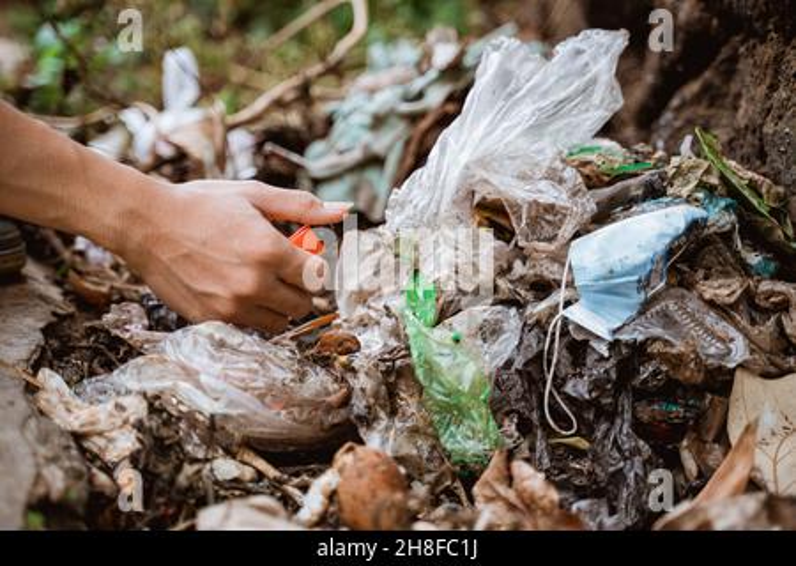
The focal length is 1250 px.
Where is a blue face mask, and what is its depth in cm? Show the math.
Pixel: (625, 266)
Endpoints: (574, 321), (683, 204)
Apparent span = √((683 - 574)² + (321 - 204)²) = 160 px
Actual span ≈ 9.8 cm
Depth = focal length × actual span / apparent span = 1250 × 9.8 / 160 = 76.6 cm
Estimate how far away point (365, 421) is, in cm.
77.6
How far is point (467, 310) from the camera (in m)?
0.801
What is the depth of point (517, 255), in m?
0.837
